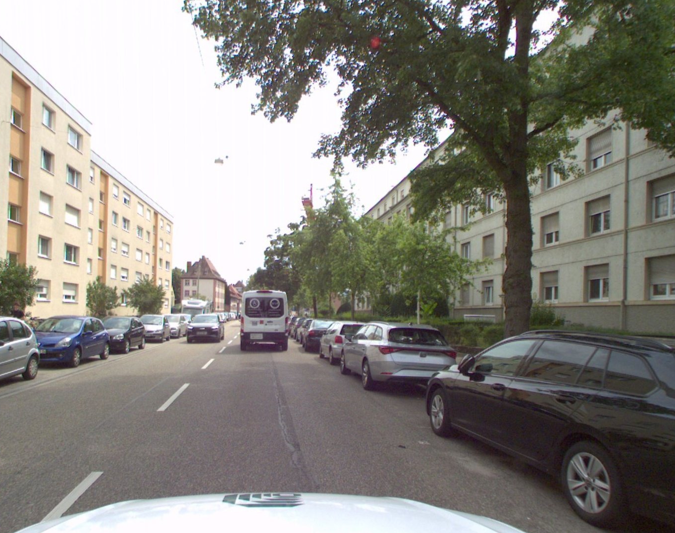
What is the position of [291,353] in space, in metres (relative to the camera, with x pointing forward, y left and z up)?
(19.17, 1.99, -3.47)

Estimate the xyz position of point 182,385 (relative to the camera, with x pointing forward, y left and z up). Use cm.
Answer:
(975, 335, -252)

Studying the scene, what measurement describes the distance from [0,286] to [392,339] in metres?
19.5

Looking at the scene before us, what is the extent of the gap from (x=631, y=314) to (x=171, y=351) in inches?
765

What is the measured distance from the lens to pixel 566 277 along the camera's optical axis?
26531 millimetres

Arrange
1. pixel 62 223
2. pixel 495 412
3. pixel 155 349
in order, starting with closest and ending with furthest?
1. pixel 495 412
2. pixel 155 349
3. pixel 62 223

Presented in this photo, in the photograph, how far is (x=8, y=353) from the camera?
9.03 metres

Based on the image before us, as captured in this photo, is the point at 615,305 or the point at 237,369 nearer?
the point at 237,369

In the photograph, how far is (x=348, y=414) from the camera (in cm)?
725

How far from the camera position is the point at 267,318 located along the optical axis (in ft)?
61.5

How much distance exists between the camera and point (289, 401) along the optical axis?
26.4 ft

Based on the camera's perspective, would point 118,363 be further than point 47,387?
Yes

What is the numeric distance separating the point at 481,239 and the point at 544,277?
7.93 meters

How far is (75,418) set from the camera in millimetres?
6417

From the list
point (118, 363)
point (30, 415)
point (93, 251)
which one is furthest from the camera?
point (93, 251)

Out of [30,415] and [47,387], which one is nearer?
[30,415]

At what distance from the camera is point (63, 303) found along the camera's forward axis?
1207 inches

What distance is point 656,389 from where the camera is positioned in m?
3.71

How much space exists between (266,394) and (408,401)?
8.61 feet

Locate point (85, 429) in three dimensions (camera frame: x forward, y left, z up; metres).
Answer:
(5.77, 3.37, -2.14)

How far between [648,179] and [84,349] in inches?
875

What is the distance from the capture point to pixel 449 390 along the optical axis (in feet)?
20.2

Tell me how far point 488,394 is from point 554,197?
2495cm
